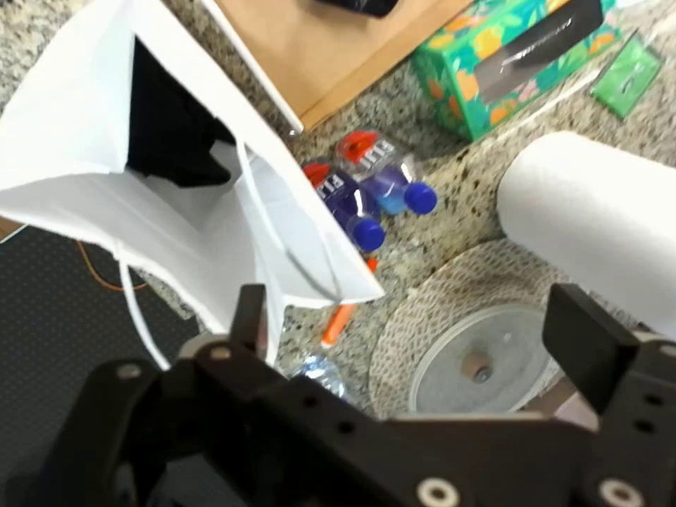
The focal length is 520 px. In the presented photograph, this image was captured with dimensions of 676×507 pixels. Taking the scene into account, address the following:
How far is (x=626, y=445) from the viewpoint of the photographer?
82mm

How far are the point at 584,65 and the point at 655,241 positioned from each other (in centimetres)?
27.1

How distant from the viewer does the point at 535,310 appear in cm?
75.5

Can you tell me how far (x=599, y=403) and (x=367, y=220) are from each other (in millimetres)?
423

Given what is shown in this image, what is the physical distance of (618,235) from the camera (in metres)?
0.513

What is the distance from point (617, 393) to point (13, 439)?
2.011 metres

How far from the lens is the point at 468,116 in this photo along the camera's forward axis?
0.616m

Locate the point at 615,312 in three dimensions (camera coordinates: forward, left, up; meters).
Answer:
(0.893, -0.465, -0.099)

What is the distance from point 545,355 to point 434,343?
224 mm

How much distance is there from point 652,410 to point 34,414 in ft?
6.365

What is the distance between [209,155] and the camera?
0.573m

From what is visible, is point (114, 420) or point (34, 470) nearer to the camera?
point (114, 420)

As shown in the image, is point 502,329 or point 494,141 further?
point 502,329

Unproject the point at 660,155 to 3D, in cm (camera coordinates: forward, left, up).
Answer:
(73.9, -44.5, 13.5)

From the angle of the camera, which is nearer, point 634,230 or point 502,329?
point 634,230

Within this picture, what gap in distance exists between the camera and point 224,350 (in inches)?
4.59

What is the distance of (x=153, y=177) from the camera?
0.578 metres

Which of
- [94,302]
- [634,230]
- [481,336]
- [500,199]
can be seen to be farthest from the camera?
[94,302]

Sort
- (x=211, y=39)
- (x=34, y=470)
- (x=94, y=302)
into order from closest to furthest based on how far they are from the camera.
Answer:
(x=211, y=39) → (x=94, y=302) → (x=34, y=470)

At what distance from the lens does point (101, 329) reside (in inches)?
62.77

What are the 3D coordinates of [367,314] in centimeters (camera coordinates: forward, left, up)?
(67.8, -3.8, -8.0)

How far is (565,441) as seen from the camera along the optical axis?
94 mm

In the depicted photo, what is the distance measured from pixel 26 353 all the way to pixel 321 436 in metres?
1.765
